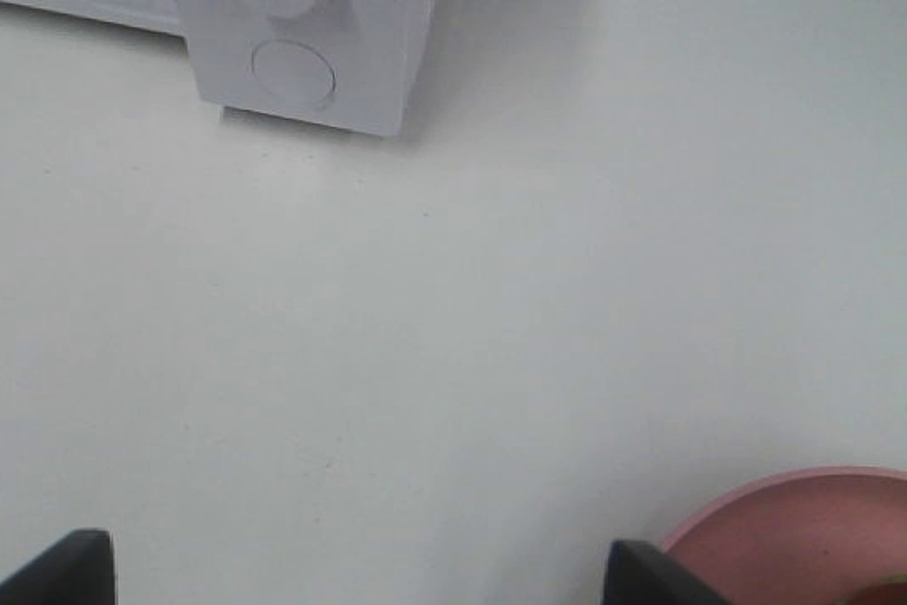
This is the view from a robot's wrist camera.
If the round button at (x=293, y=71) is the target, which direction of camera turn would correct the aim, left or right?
Left
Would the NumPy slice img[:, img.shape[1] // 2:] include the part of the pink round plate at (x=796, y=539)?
Yes
